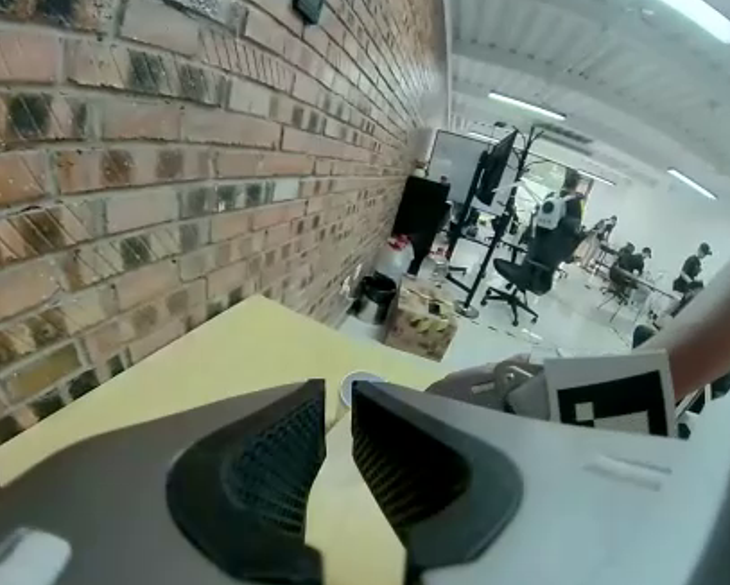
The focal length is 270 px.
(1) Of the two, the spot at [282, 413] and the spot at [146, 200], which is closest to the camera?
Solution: The spot at [282, 413].
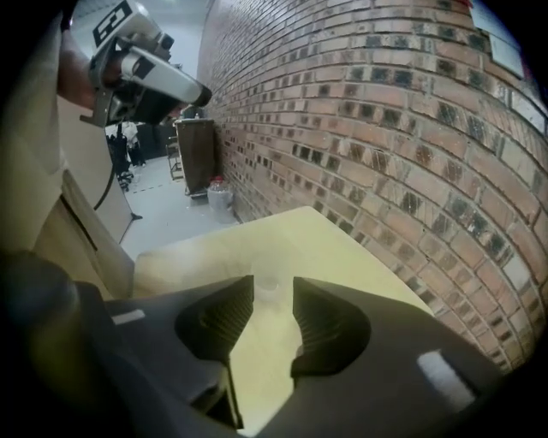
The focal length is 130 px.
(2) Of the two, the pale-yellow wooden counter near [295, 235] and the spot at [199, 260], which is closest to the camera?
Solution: The spot at [199, 260].
